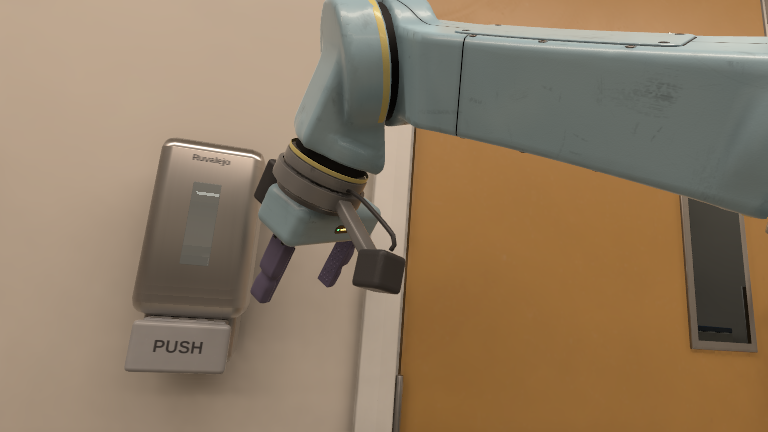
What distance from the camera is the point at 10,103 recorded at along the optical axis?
47.5 cm

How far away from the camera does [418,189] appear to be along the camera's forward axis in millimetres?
595

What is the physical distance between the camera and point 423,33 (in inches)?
8.21

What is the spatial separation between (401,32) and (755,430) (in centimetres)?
89.9

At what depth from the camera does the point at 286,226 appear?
28.3cm

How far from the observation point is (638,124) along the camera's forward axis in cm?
15.9

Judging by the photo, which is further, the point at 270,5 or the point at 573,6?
the point at 573,6

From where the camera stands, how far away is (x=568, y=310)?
24.63 inches

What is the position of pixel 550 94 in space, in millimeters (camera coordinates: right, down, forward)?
(74, -54, 177)

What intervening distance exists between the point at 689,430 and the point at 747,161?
2.379 ft

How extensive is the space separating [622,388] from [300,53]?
27.91 inches

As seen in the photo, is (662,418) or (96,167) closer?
(96,167)

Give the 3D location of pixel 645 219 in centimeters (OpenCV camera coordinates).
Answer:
(45.5, 0.6, 69.7)

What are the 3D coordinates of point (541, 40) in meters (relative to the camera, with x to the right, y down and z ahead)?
(0.069, -0.077, 0.176)

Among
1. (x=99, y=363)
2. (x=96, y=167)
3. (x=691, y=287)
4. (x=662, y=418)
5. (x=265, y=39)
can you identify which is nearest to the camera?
(x=99, y=363)

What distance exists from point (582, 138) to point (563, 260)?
516 millimetres

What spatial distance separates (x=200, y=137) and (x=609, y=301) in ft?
2.177

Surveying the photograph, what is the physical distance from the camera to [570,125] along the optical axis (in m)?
0.176

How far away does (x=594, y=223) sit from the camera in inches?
26.26

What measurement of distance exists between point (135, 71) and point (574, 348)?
0.735 meters

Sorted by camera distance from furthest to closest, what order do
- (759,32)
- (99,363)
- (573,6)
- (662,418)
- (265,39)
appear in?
1. (759,32)
2. (573,6)
3. (662,418)
4. (265,39)
5. (99,363)

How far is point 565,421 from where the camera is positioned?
59.2 cm

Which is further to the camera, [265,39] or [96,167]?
[265,39]
